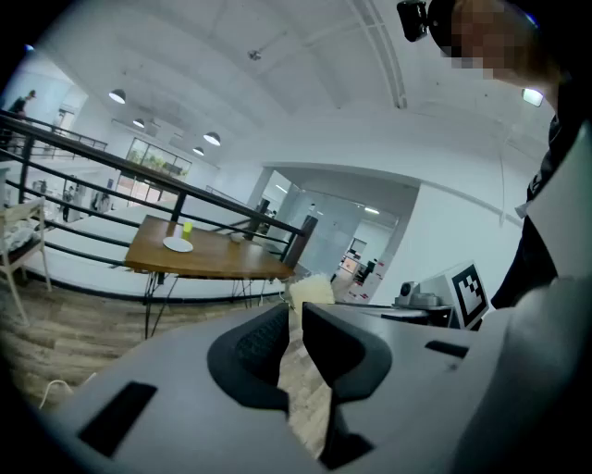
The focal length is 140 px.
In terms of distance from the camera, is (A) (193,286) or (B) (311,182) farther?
(B) (311,182)

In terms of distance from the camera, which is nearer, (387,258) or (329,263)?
(387,258)

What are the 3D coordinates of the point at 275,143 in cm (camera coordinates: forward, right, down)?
(331.3, -51.5, -246.0)

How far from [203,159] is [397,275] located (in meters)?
6.553

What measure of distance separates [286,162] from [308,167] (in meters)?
0.561

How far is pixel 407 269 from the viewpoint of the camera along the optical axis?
4.033 feet

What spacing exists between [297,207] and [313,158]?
2.394 m

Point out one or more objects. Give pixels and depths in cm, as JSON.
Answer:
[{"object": "plate", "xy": [178, 245], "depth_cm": 62.0}]

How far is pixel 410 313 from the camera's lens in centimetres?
9.7

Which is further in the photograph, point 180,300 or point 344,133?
point 344,133

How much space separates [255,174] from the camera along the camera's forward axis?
373.0cm

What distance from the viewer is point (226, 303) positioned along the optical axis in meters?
1.461

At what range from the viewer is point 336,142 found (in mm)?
2248

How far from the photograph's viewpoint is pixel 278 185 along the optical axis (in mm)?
4695

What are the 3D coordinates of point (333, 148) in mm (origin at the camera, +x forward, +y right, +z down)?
(2265, 705, -1604)

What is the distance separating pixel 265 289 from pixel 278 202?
3.535m

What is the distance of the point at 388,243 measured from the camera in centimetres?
312.1

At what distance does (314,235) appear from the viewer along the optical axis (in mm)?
4299
